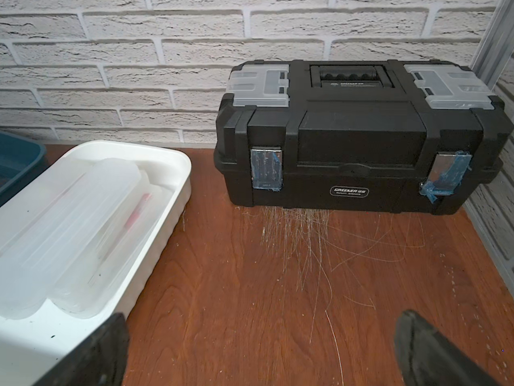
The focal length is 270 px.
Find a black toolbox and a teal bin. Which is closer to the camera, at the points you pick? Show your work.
Black toolbox: pixel (359, 135), depth ≈ 35.9 cm
Teal bin: pixel (9, 154), depth ≈ 57.0 cm
Comparison: 35.9 < 57.0
Closer to the camera: black toolbox
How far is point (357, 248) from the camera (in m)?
0.423
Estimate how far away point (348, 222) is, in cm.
45.5
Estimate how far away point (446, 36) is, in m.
0.465
